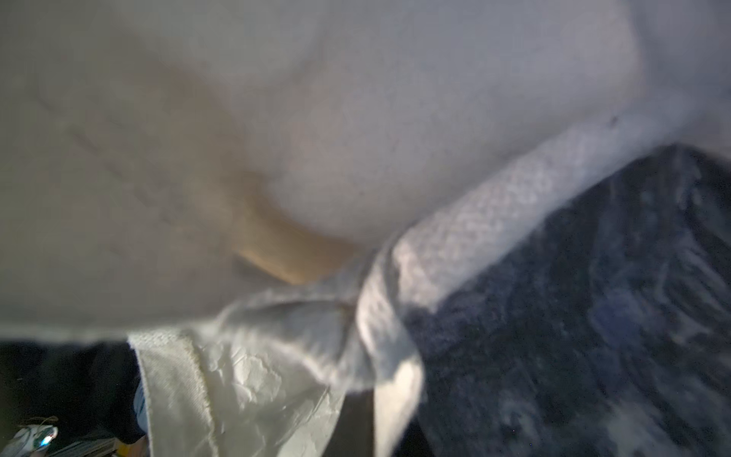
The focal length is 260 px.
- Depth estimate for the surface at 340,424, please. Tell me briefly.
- Seen from the camera, the surface at 340,424 lies at a depth of 2.7 in.
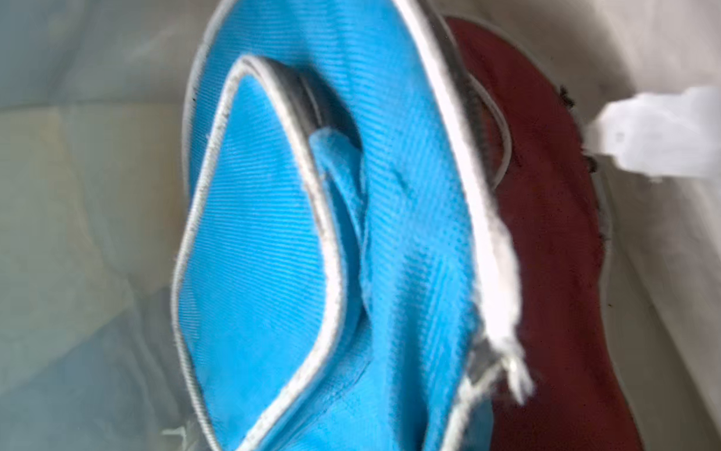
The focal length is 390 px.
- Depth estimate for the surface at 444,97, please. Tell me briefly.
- Seen from the camera, the surface at 444,97 lies at a depth of 2.7 in.
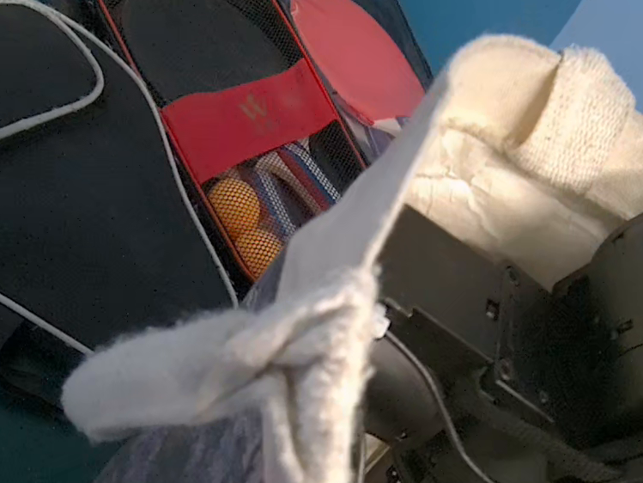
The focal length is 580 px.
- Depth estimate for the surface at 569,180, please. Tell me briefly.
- Seen from the camera, the surface at 569,180 lies at a depth of 6.2 in.
